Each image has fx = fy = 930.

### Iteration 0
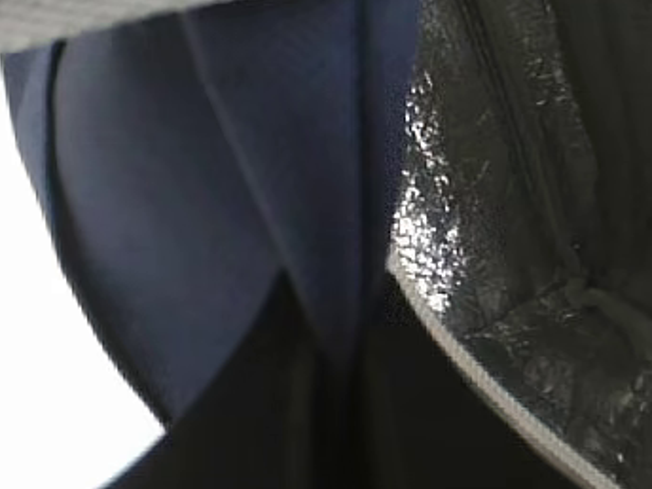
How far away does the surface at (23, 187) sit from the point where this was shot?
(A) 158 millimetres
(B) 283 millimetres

(B)


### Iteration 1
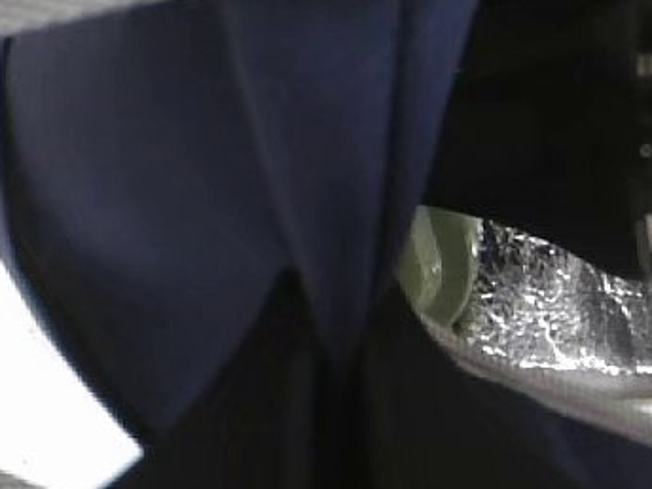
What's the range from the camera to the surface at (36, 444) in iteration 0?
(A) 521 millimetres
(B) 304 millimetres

(B)

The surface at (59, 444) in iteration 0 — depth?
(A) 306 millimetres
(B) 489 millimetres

(A)

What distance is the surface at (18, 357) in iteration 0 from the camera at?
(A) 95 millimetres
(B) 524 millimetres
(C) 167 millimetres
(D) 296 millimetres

(D)

